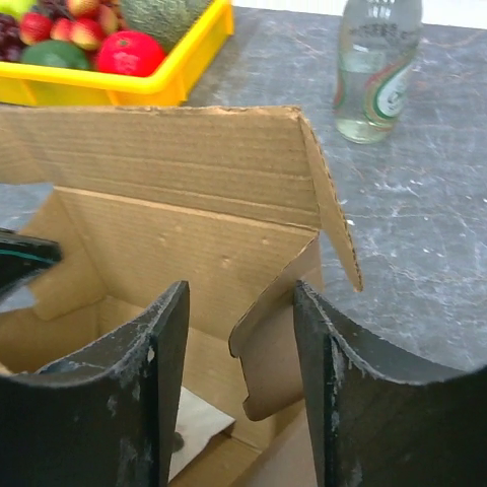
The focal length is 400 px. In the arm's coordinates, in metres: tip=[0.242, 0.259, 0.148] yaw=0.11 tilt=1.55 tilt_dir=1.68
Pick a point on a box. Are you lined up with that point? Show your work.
Box: pixel (214, 198)
Spot straight below the gripper: (267, 401)
Offset right in the picture ≈ -0.008 m
Offset up in the picture ≈ 0.037 m
Picture right, in the arm's axes = (cos(yaw), sin(yaw)) = (cos(0.11), sin(0.11)) = (0.994, 0.110)
Picture up, in the arm's axes = (-sin(yaw), cos(yaw)) = (-0.110, 0.994)
Move = offset right × picture right + offset up × picture up = -0.008 × (0.994, 0.110) + 0.037 × (-0.110, 0.994) = (-0.012, 0.036) m
Goal = tip + move = (0.242, 0.259) + (-0.012, 0.036) = (0.230, 0.295) m
Length of the move = √((-0.012)² + 0.036²) = 0.038 m
Lined up (within 0.02 m)? 0.038 ≥ 0.02, so no
